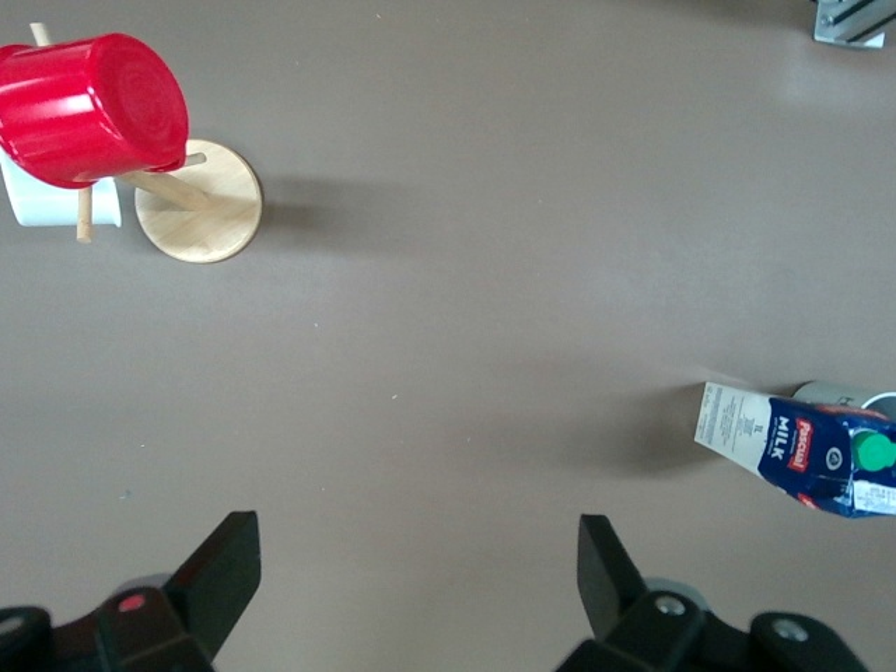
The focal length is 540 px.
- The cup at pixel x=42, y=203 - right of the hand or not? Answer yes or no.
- No
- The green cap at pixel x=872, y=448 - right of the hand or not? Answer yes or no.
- Yes
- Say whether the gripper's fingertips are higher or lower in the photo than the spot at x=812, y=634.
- Higher
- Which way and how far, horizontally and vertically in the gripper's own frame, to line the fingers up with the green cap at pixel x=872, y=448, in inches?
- 14 inches to the right / 2 inches down
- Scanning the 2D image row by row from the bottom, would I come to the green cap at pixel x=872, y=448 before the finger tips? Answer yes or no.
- No
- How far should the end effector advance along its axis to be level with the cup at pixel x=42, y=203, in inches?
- 10 inches
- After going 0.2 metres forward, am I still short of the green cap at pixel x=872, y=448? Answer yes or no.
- Yes
